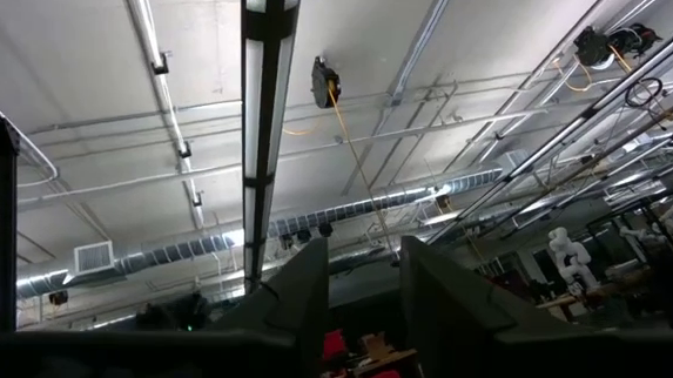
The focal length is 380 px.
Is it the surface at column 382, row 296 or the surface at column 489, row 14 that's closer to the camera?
The surface at column 489, row 14.

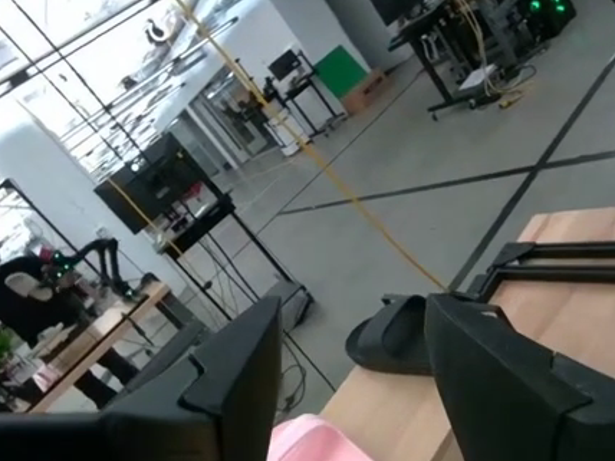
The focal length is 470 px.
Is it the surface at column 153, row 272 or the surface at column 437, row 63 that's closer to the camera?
The surface at column 153, row 272.

